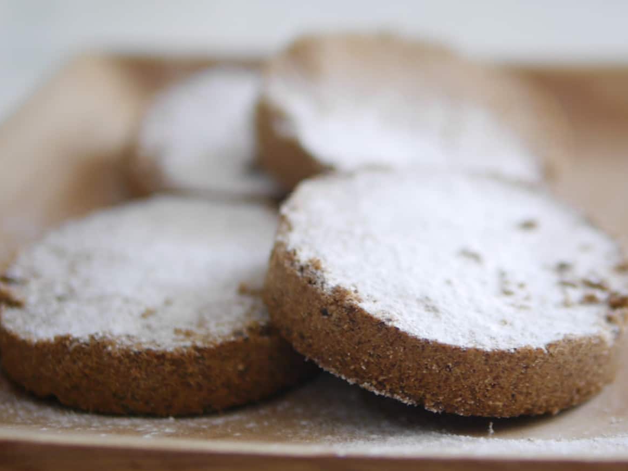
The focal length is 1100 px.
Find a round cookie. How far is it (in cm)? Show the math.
Pixel: (448, 292)
Edge pixels: (273, 254), (623, 326)
Apparent span = √((623 - 273)² + (326 - 254)²) = 357 px
True span ≈ 6.0 cm
Distance = focal length · true span / apparent span = 1100 · 6.0 / 357 = 18.5 cm
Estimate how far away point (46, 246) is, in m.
0.213
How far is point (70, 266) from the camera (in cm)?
20.6
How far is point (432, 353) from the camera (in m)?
0.173
